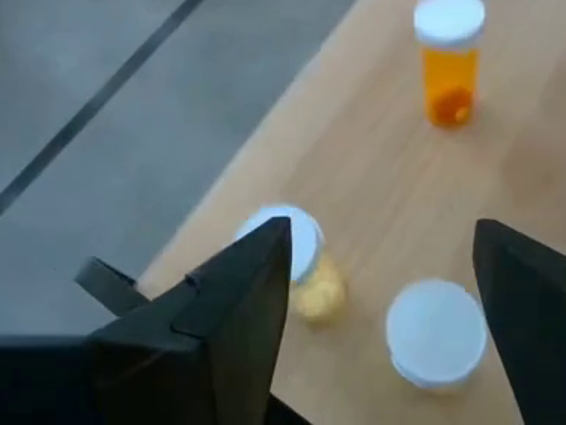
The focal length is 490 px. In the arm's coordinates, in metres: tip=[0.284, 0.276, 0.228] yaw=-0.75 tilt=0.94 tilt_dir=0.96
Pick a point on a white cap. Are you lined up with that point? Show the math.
White cap: at (437, 335)
Spot straight below the gripper: (406, 284)
Offset right in the picture ≈ 0.007 m
Offset up in the picture ≈ -0.014 m
Picture right, in the arm's axes = (cos(yaw), sin(yaw)) = (cos(-0.75), sin(-0.75)) = (0.732, -0.682)
Picture up, in the arm's axes = (-sin(yaw), cos(yaw)) = (0.682, 0.732)
Move = offset right × picture right + offset up × picture up = 0.007 × (0.732, -0.682) + (-0.014) × (0.682, 0.732) = (-0.004, -0.015) m
New position = tip + move = (0.284, 0.276) + (-0.004, -0.015) = (0.280, 0.261) m
Length of the move = √((-0.004)² + (-0.015)²) = 0.016 m
Lined up (within 0.02 m)? 0.016 < 0.02, so yes
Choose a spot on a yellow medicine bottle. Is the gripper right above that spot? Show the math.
Yellow medicine bottle: at (312, 269)
Spot straight below the gripper: (406, 284)
Offset right in the picture ≈ -0.028 m
Offset up in the picture ≈ 0.008 m
Picture right, in the arm's axes = (cos(yaw), sin(yaw)) = (cos(-0.75), sin(-0.75)) = (0.732, -0.682)
Picture up, in the arm's axes = (-sin(yaw), cos(yaw)) = (0.682, 0.732)
Move = offset right × picture right + offset up × picture up = -0.028 × (0.732, -0.682) + 0.008 × (0.682, 0.732) = (-0.015, 0.025) m
New position = tip + move = (0.284, 0.276) + (-0.015, 0.025) = (0.269, 0.301) m
Length of the move = √((-0.015)² + 0.025²) = 0.029 m
Lined up (within 0.02 m)? 0.029 ≥ 0.02, so no
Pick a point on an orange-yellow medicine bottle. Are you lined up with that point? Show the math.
Orange-yellow medicine bottle: at (450, 9)
Spot straight below the gripper: (406, 284)
Offset right in the picture ≈ 0.025 m
Offset up in the picture ≈ 0.102 m
Picture right, in the arm's axes = (cos(yaw), sin(yaw)) = (cos(-0.75), sin(-0.75)) = (0.732, -0.682)
Picture up, in the arm's axes = (-sin(yaw), cos(yaw)) = (0.682, 0.732)
Move = offset right × picture right + offset up × picture up = 0.025 × (0.732, -0.682) + 0.102 × (0.682, 0.732) = (0.088, 0.058) m
New position = tip + move = (0.284, 0.276) + (0.088, 0.058) = (0.372, 0.334) m
Length of the move = √(0.088² + 0.058²) = 0.105 m
Lined up (within 0.02 m)? 0.105 ≥ 0.02, so no
